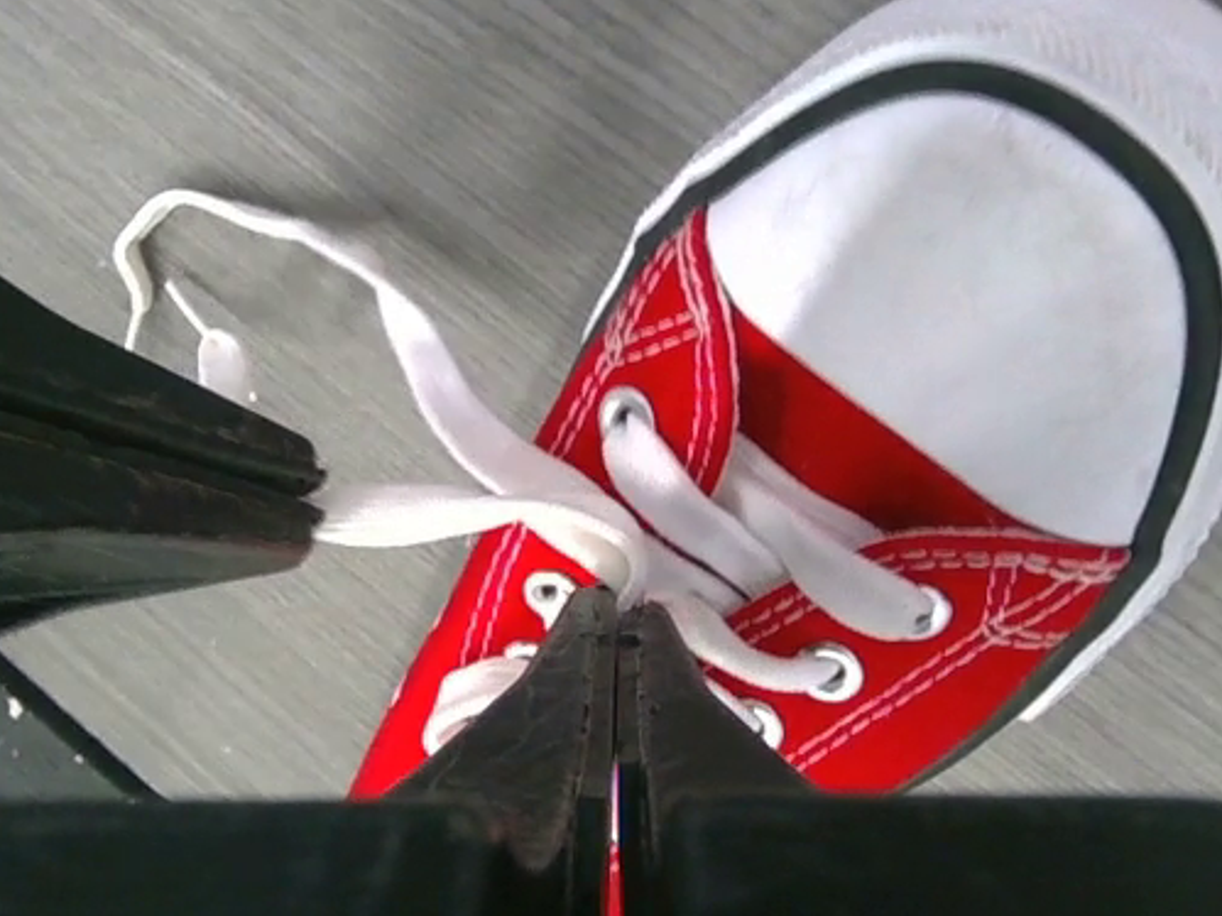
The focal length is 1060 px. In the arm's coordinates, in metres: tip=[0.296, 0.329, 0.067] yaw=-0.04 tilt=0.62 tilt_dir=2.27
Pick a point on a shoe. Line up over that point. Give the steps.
Shoe: at (890, 451)
Where the gripper would land: (750, 476)
Gap right in the picture ≈ 0.034 m
Gap up in the picture ≈ 0.027 m
Picture right, in the arm's axes = (cos(yaw), sin(yaw)) = (cos(-0.04), sin(-0.04)) = (0.999, -0.040)
Picture up, in the arm's axes = (-sin(yaw), cos(yaw)) = (0.040, 0.999)
Move = gap right × picture right + gap up × picture up = 0.034 × (0.999, -0.040) + 0.027 × (0.040, 0.999) = (0.035, 0.026) m
New position = tip + move = (0.296, 0.329) + (0.035, 0.026) = (0.331, 0.355) m
Length of the move = √(0.035² + 0.026²) = 0.044 m
Lined up to begin with (within 0.02 m)? 0.044 ≥ 0.02, so no
